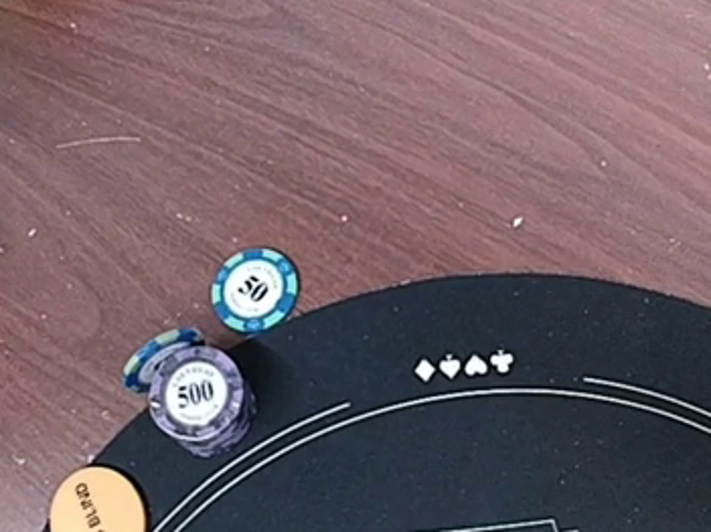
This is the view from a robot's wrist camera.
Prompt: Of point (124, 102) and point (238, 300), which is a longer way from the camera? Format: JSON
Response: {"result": "point (124, 102)"}

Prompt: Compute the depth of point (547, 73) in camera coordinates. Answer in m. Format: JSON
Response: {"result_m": 0.337}

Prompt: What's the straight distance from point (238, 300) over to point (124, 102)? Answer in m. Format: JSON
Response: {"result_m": 0.149}

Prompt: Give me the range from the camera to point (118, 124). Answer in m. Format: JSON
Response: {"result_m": 0.366}

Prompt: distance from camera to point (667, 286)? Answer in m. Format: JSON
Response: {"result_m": 0.284}

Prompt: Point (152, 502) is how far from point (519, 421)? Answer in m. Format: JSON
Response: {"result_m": 0.160}

